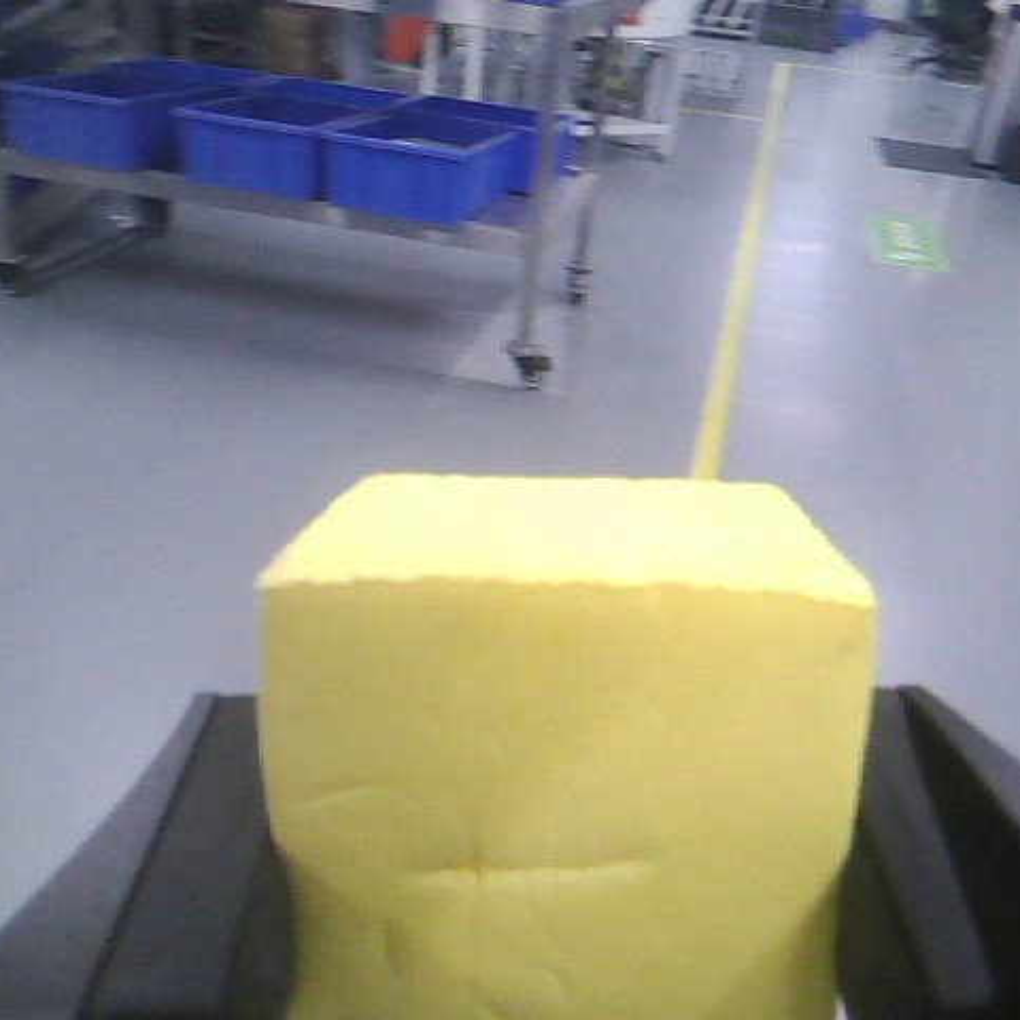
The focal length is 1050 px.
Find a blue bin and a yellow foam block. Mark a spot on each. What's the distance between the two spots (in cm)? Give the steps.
Blue bin: at (404, 164), depth: about 233.2 cm
Yellow foam block: at (566, 706), depth: about 8.5 cm
Offset in the image plane: about 77.6 cm
Depth offset = 233.2 - 8.5 = 224.7 cm
Straight-line distance = sqrt(offset in the image plane^2 + depth offset^2) = sqrt(77.6^2 + 224.7^2) = 237.7 cm
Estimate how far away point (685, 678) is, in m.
0.086
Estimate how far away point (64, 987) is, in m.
0.070
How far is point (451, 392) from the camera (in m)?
2.526
